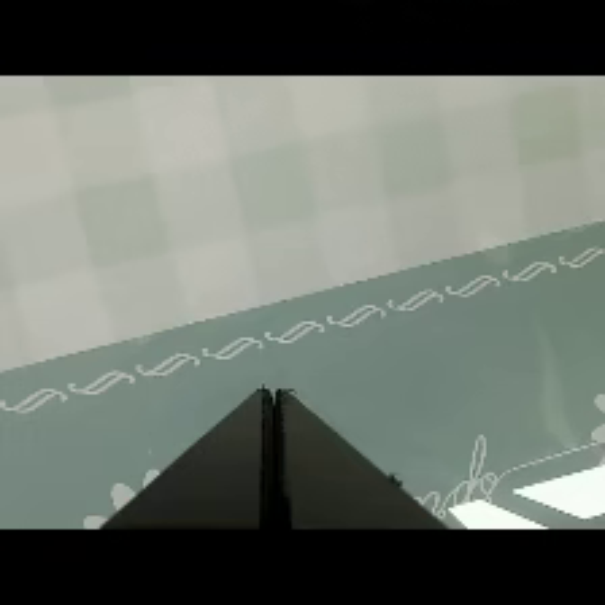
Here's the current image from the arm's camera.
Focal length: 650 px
please estimate depth for pixel (514,120)
Roughly is fine. Spell it out. -> fourteen inches
Depth reading at pixel (582,449)? Roughly is fine. Spell it out. -> sixteen inches
Along the viewing direction, how far away is pixel (571,230)? Roughly is fine. Spell it out. -> fifteen inches
Work out whether pixel (49,166) or pixel (584,220) is the more distant one. -> pixel (584,220)
From where this photo was taken, how far away is pixel (419,206)? Roughly is fine. Spell it out. -> fourteen inches
Camera-to-pixel (571,279) range? Roughly is fine. Spell it out. -> fifteen inches
